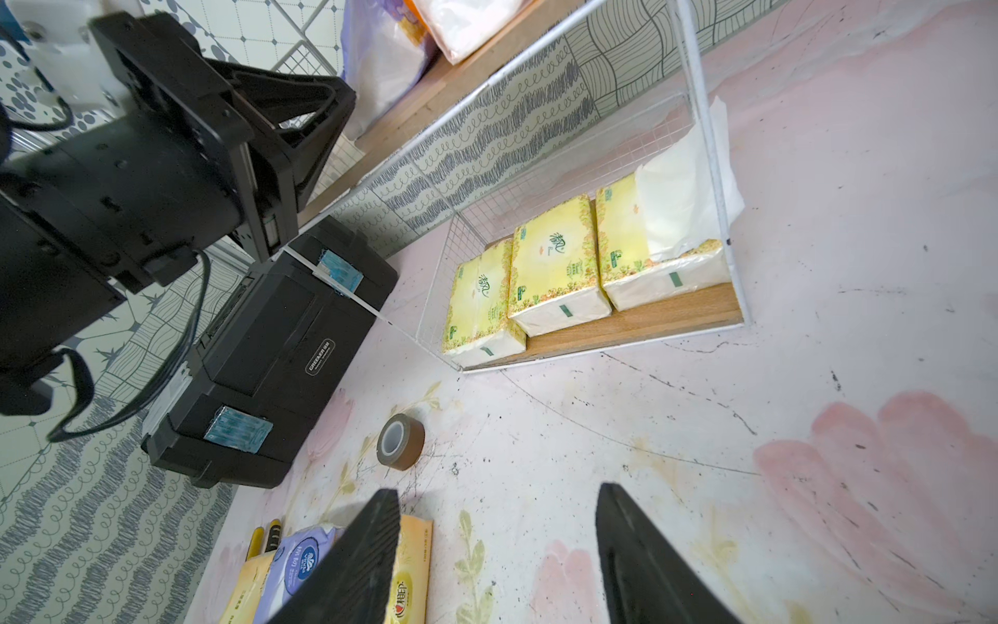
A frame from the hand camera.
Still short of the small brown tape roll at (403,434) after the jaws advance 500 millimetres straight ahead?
nope
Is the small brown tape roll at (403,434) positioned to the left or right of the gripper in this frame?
left
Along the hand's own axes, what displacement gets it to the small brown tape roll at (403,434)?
left 109 millimetres, then down 221 millimetres, then forward 239 millimetres
